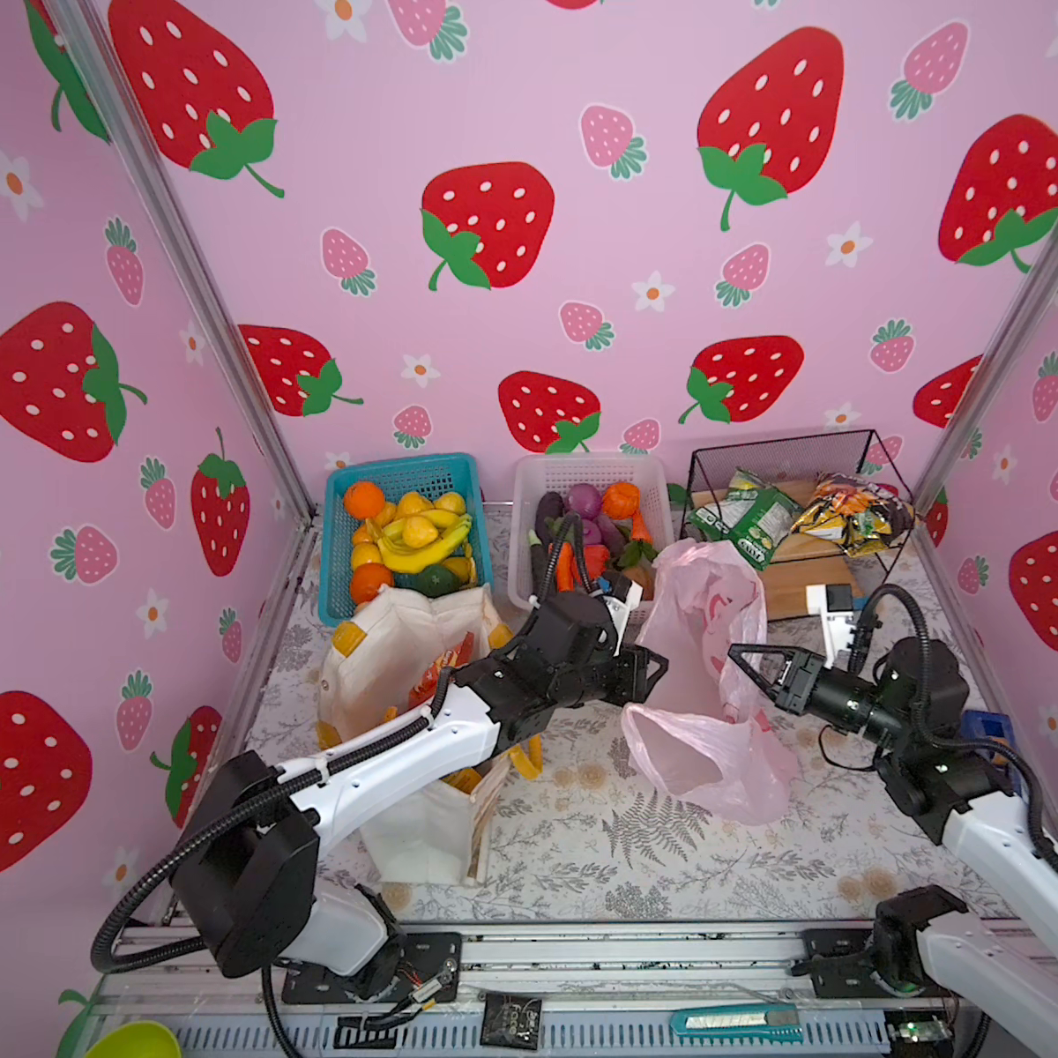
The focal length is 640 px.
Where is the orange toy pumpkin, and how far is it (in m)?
(622, 500), 1.167 m
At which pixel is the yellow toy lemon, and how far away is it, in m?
(419, 532), 1.085 m
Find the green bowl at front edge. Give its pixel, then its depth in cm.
(137, 1033), 67.3 cm
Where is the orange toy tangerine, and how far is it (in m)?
(365, 500), 1.148 m
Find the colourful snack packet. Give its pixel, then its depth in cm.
(861, 516), 92.3 cm
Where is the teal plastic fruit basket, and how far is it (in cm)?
(436, 475), 120.7 cm
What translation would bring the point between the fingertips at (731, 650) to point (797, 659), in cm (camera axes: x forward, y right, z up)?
-5.3, 5.8, -0.4
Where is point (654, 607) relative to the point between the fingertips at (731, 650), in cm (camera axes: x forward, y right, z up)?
2.7, -8.5, 4.8
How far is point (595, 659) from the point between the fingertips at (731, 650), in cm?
16.1
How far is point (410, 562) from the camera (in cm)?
108.2
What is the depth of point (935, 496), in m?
1.24
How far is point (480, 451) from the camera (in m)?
1.20
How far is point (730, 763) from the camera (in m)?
0.64
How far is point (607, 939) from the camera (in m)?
0.78
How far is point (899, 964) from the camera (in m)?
0.67
